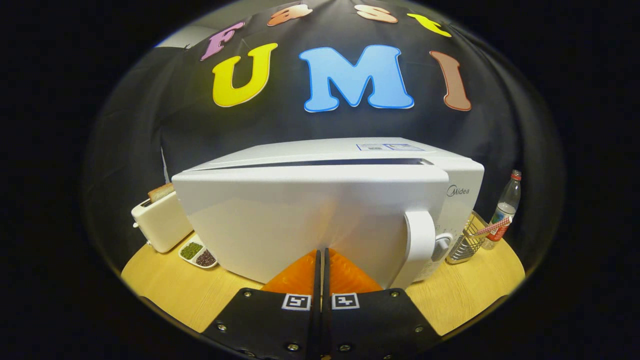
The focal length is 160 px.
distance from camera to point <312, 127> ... 48.4 centimeters
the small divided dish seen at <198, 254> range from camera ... 28.6 centimeters
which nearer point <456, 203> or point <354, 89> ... point <456, 203>
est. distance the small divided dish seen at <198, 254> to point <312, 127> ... 53.5 centimeters
